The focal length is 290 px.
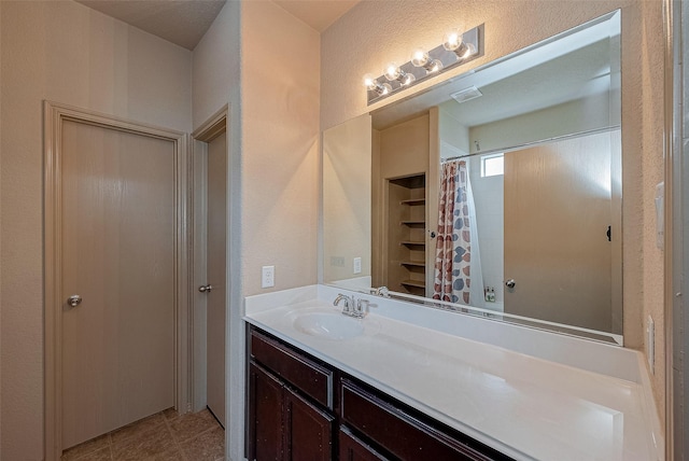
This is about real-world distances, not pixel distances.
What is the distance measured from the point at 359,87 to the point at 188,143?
1366mm

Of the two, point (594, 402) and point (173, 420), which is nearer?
point (594, 402)

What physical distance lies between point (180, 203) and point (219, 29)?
120 centimetres

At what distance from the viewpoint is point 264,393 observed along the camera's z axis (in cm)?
144

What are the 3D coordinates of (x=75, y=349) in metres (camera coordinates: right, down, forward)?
(-1.67, 0.74, 1.78)

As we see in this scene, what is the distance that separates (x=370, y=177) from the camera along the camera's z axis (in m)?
1.71

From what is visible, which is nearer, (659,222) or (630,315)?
(659,222)

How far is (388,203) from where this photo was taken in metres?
1.61

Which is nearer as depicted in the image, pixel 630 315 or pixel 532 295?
pixel 630 315

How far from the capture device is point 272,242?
1.71m

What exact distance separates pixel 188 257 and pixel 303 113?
1359 millimetres

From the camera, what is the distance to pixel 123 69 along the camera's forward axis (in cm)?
190

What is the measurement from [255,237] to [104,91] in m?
1.40

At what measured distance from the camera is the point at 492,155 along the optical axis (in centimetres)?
121

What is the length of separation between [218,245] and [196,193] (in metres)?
0.47

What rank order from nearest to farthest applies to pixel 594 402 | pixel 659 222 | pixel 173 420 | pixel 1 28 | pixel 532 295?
pixel 659 222 < pixel 594 402 < pixel 532 295 < pixel 1 28 < pixel 173 420

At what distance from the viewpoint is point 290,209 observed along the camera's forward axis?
1.80 m

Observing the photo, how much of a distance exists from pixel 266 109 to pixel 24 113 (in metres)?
1.29

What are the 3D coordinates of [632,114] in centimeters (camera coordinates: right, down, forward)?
(88, -35, 88)

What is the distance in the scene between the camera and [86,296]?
182cm

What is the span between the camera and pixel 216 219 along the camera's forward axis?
207 cm

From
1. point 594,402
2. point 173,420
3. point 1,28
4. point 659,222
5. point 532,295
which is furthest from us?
point 173,420

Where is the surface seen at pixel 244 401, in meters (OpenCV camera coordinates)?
(-0.56, 0.96, 1.60)
